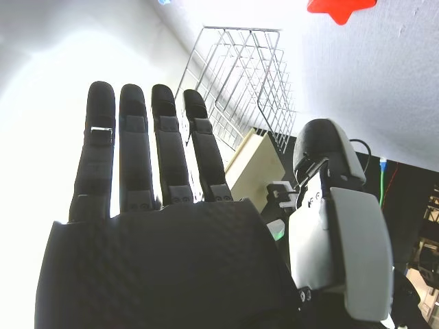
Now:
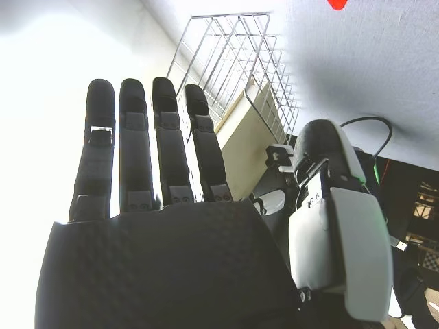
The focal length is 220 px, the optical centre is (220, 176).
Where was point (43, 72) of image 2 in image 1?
[73, 84]
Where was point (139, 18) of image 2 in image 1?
[157, 31]
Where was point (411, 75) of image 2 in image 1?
[414, 82]
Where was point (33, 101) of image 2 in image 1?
[64, 110]
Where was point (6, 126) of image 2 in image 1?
[41, 132]
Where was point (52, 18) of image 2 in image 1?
[81, 36]
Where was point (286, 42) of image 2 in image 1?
[294, 52]
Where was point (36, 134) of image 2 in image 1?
[65, 139]
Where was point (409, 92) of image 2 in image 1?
[413, 98]
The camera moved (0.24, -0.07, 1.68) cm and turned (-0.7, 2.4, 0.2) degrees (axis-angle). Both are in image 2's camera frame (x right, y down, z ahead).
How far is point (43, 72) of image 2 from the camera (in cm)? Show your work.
Same point in image 1: (73, 84)
Lens distortion: too large to triangulate
Depth by eye ~ 17.9 cm
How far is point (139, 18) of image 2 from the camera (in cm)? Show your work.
Same point in image 1: (157, 31)
Lens distortion: too large to triangulate
Depth by eye ~ 23.9 cm
